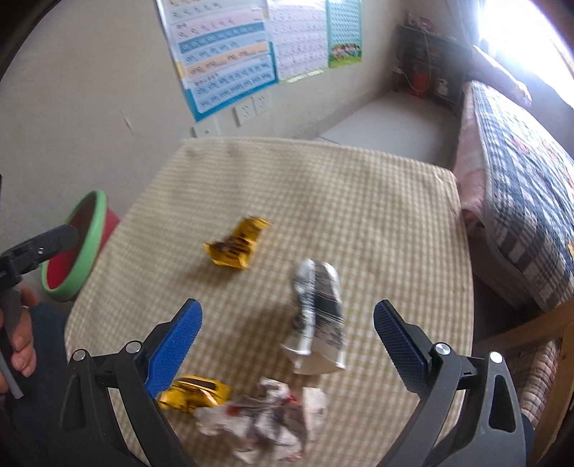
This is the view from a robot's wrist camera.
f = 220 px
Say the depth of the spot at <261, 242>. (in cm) about 25.7 cm
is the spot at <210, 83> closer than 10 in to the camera no
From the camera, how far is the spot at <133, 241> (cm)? about 28.0 cm
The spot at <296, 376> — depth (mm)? about 176 mm
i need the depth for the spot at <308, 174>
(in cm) about 30.9 cm
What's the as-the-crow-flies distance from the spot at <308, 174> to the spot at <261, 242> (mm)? about 127 mm
